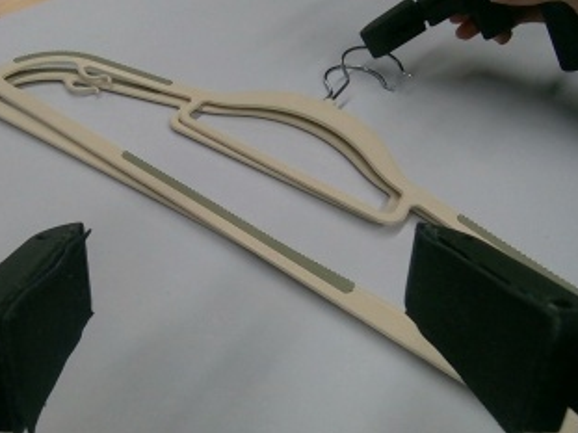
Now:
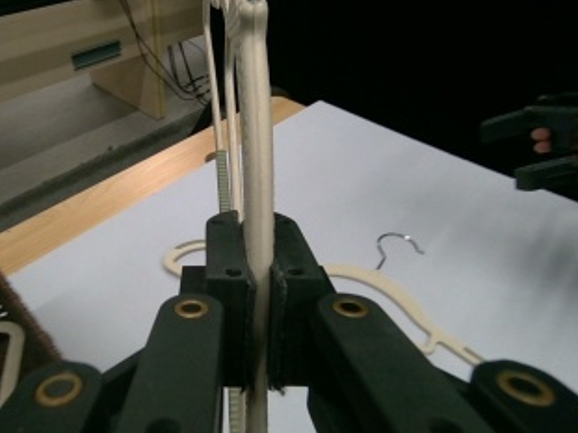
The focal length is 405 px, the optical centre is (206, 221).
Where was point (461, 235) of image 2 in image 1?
[454, 69]
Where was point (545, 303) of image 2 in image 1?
out of view
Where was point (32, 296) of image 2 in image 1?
out of view
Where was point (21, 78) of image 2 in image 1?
out of view
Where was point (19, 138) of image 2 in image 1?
out of view
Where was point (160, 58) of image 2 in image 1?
out of view
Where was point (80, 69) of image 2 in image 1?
out of view
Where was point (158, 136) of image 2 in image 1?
hidden
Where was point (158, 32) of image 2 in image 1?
out of view
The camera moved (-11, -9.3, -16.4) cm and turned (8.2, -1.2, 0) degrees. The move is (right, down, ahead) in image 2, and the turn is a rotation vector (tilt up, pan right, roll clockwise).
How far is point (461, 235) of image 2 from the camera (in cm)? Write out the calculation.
In image 1: (454, 69)
Lens distortion: small
Corrected for the turn = (454, 69) rotated by (-8.2, 1.2, 0) degrees = (455, 131)
Parallax in y = 131 − 235 = -104 px
Pixels from centre = 131 − 221 = -90 px
Depth = (focal length × move down − pixels from centre × move ahead) ÷ parallax = (405 × (-9.3) − (-90) × (-16.4)) ÷ (-104) = (-3766.5 − 1476) ÷ (-104) = -5242.5 ÷ (-104) = 50.4 cm
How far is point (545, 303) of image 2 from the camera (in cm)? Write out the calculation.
In image 1: out of view, so can't triangulate
Depth by eye ≈ 42.4 cm
